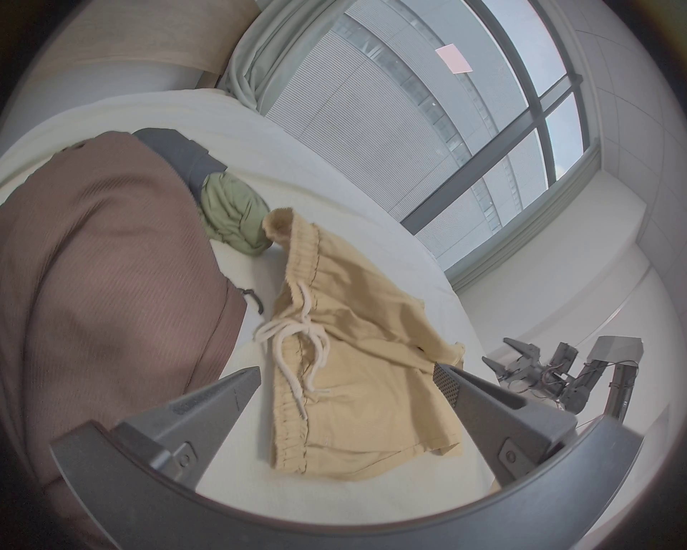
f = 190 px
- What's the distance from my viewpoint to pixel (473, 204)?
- 135.4 centimetres
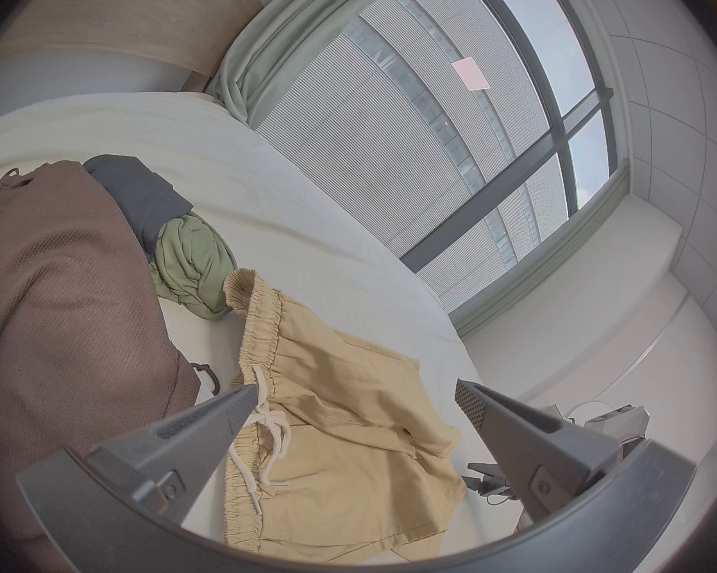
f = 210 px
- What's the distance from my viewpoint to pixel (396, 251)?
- 151.0 centimetres
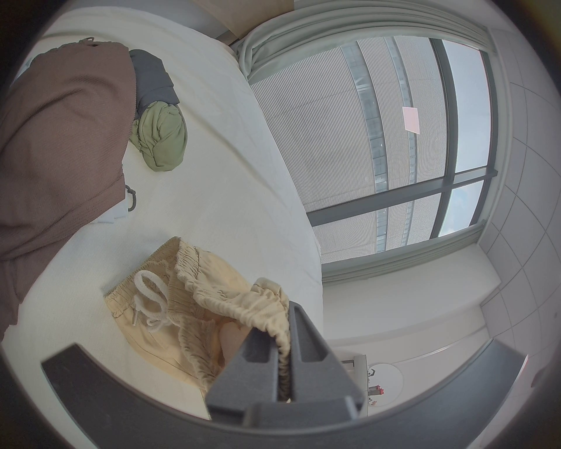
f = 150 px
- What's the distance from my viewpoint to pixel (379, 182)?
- 123.7 centimetres
